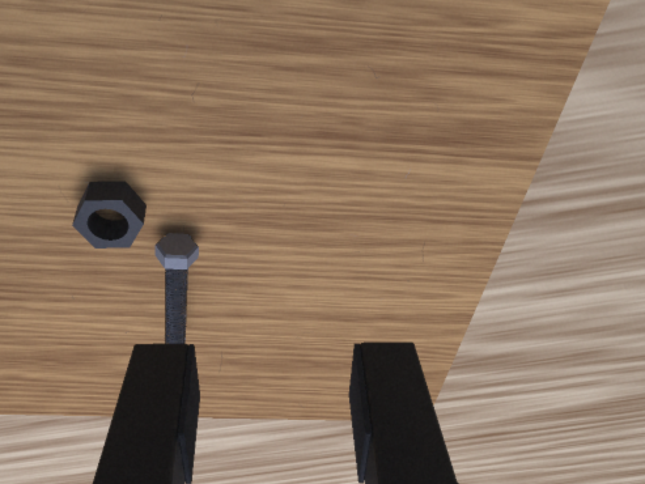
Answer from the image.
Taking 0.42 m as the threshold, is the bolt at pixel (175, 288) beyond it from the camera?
no
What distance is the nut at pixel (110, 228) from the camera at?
roughly 0.216 m
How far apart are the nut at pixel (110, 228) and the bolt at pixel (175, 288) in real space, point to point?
roughly 0.031 m
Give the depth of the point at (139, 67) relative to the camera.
roughly 0.186 m
